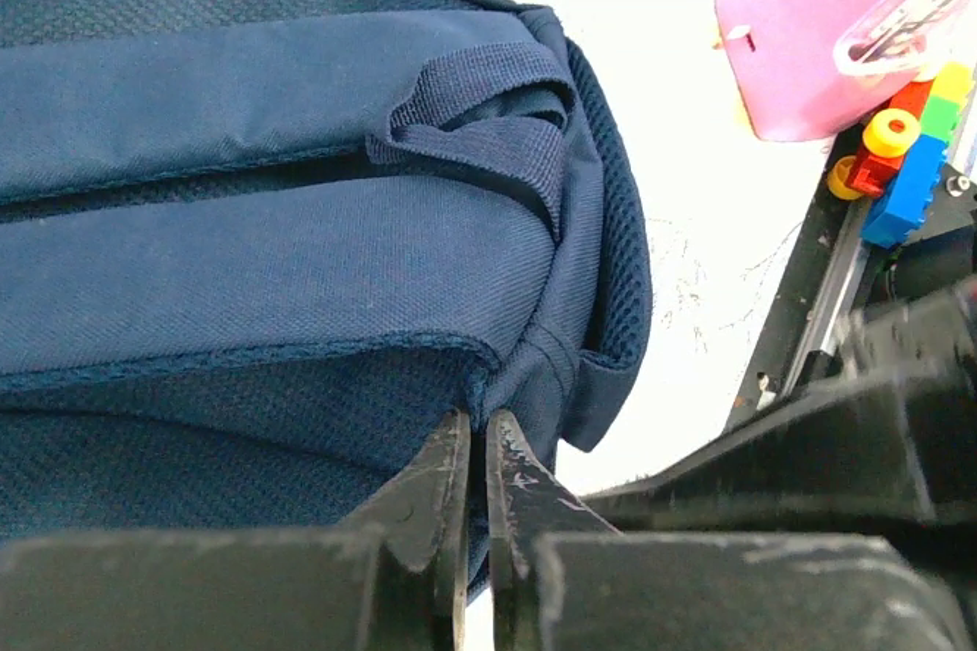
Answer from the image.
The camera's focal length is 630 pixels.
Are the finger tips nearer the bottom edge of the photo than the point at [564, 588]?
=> No.
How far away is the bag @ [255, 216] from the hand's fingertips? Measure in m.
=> 0.090 m.
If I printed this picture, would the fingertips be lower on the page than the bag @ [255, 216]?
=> Yes.
